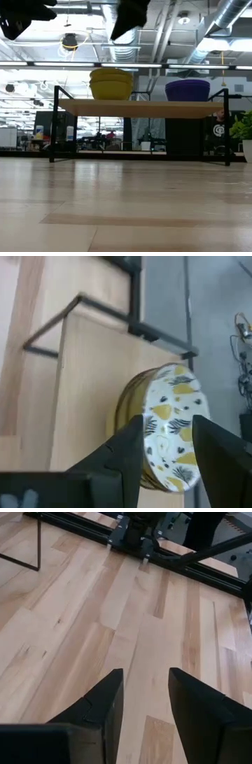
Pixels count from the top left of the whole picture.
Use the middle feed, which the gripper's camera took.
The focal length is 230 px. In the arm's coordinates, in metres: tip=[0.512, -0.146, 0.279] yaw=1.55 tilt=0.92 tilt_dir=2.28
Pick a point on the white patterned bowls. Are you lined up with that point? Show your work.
White patterned bowls: pixel (173, 397)
Spot straight below the gripper: (6, 426)
Offset right in the picture ≈ 0.117 m
Offset up in the picture ≈ 0.033 m
Picture right, in the arm's axes = (cos(yaw), sin(yaw)) = (cos(1.55), sin(1.55)) = (0.021, 1.000)
Picture up, in the arm's axes = (-sin(yaw), cos(yaw)) = (-1.000, 0.021)
Move = offset right · picture right + offset up · picture up = 0.117 · (0.021, 1.000) + 0.033 · (-1.000, 0.021) = (-0.031, 0.118) m
New position = tip + move = (0.512, -0.146) + (-0.031, 0.118) = (0.481, -0.028) m
Length of the move = √((-0.031)² + 0.118²) = 0.122 m
Lined up (within 0.02 m)? 0.122 ≥ 0.02, so no
